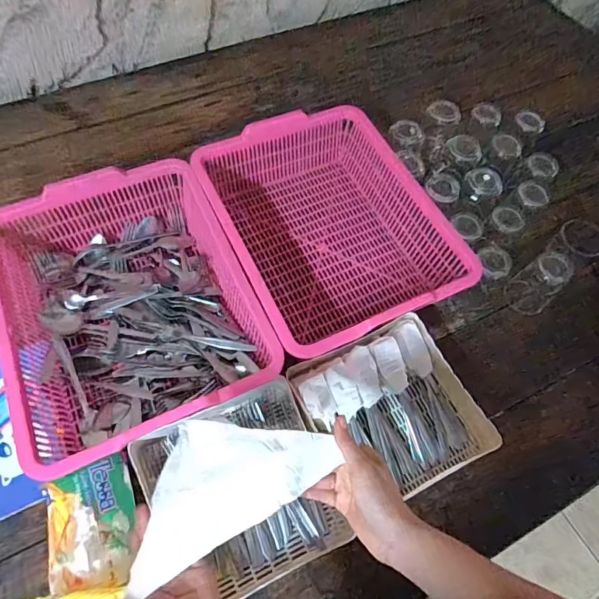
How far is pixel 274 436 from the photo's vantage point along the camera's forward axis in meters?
0.402

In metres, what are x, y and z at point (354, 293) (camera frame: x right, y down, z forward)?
(0.088, -0.009, 0.709)

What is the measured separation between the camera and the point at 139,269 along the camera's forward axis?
0.689 meters

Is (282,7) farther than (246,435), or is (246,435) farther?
(282,7)

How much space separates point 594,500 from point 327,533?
110.1 cm

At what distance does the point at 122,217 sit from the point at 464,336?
0.577 metres

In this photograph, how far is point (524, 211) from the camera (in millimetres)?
707

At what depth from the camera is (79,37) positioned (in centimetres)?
87.3

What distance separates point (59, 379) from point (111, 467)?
149mm

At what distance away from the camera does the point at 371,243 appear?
2.474 ft

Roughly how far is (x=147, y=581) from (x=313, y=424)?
250 mm

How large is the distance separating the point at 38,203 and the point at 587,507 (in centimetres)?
151.3

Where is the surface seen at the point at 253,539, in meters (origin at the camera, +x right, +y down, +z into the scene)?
(-0.057, 0.295, 0.541)

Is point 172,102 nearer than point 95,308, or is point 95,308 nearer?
point 95,308

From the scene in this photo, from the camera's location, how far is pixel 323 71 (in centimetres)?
93.7

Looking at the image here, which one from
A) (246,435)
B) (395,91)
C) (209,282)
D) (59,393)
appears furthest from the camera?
(395,91)

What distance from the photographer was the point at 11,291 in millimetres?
602

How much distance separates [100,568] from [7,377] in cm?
24.0

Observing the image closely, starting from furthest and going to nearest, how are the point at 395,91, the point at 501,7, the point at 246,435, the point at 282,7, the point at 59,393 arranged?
the point at 501,7, the point at 282,7, the point at 395,91, the point at 59,393, the point at 246,435

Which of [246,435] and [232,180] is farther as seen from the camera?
[232,180]

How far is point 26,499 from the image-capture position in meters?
0.568

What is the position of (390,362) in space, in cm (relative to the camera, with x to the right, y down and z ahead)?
(12.5, 8.7, 60.5)

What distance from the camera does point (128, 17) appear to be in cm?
88.9
